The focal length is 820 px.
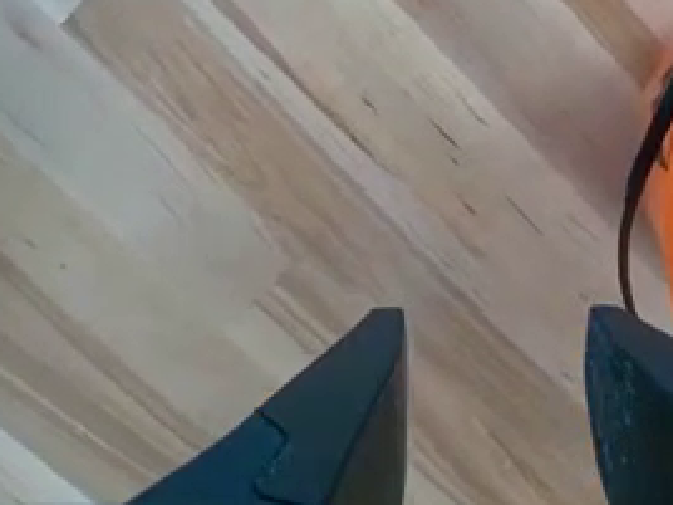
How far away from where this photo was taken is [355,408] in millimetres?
76

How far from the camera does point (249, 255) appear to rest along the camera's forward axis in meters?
0.31

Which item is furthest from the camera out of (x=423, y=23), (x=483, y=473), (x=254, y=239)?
(x=483, y=473)

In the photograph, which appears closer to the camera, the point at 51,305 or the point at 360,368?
the point at 360,368

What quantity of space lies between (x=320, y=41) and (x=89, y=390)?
16.2 cm

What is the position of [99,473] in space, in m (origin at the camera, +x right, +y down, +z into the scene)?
(-0.092, 0.087, 0.340)

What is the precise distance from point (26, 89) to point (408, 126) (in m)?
0.14

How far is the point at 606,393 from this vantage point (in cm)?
9.3

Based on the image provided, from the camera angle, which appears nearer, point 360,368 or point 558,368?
point 360,368

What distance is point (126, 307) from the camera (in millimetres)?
322

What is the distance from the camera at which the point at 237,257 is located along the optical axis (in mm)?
315

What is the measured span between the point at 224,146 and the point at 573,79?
0.13 metres

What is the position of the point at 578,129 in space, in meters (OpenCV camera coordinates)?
(0.092, -0.046, 0.296)

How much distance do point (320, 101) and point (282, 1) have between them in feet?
0.12

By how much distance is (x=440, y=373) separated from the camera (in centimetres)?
32.3

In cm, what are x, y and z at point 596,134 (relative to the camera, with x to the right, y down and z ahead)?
(9.9, -4.5, 29.6)

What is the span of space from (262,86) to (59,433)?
158 millimetres

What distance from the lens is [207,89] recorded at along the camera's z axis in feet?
0.98

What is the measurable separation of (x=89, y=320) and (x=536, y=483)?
7.45 inches

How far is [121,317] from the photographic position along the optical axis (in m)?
0.32

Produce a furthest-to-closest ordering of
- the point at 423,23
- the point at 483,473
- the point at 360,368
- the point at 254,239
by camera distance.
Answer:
the point at 483,473 > the point at 254,239 > the point at 423,23 > the point at 360,368

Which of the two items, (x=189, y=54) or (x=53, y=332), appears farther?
(x=53, y=332)

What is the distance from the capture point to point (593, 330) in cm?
9.9
